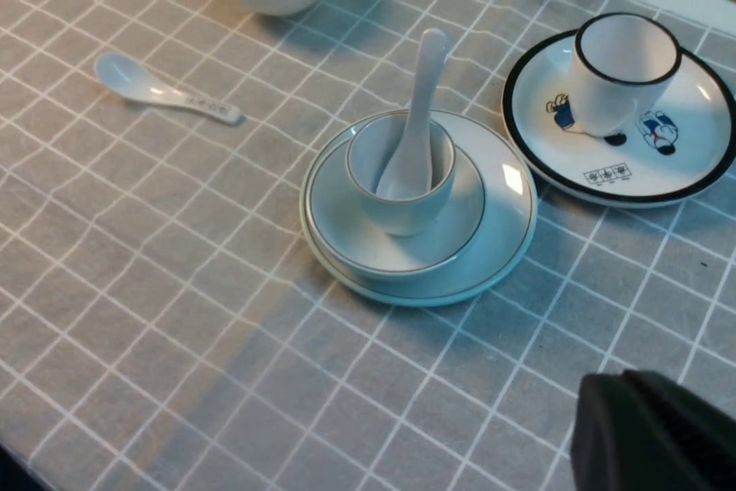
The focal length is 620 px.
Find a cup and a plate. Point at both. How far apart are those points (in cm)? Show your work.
Cup: at (626, 55), depth ~ 48.5 cm
Plate: at (642, 169), depth ~ 51.0 cm
Offset across the image ~ 8.7 cm
Depth offset = 51.0 - 48.5 = 2.5 cm
Total distance = sqrt(offset across the image**2 + depth offset**2) = sqrt(8.7**2 + 2.5**2) = 9.1 cm
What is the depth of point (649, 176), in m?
0.51
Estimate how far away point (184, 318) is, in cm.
45.9
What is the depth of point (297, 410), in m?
0.42
